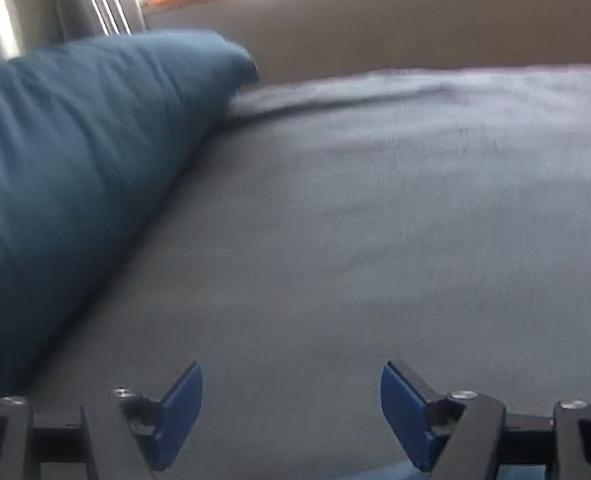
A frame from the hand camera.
Give me the range from the camera to pixel (x=584, y=30). Report lengths in centimeters. No need to be exact. -> Approx. 130 cm.
Which one's further back, pixel (x=316, y=55) or the grey bed cover @ (x=422, y=210)? -> Pixel (x=316, y=55).
So which is further, pixel (x=105, y=142) or pixel (x=343, y=131)? -> Pixel (x=343, y=131).
Which is closer to the camera if you compare pixel (x=99, y=59) and pixel (x=275, y=453)? -> Pixel (x=275, y=453).
So how far is pixel (x=395, y=28) from the grey bed cover @ (x=422, y=210)? Report lengths in centimeters. No need to be exact. -> Approx. 109 cm.
What's the as-the-crow-flies distance from pixel (x=99, y=59) to pixel (x=343, y=131)? Report lengths in centimeters. No need to be exact. -> Approx. 32 cm.
What is the depth value of pixel (x=395, y=28)? Report lengths in centimeters. No need to be exact. -> Approx. 136 cm.
How far would I have to move to get from pixel (x=316, y=55) to pixel (x=584, y=30) in a straight line? Report lengths in centimeters. No need to be exact. -> Approx. 86 cm.
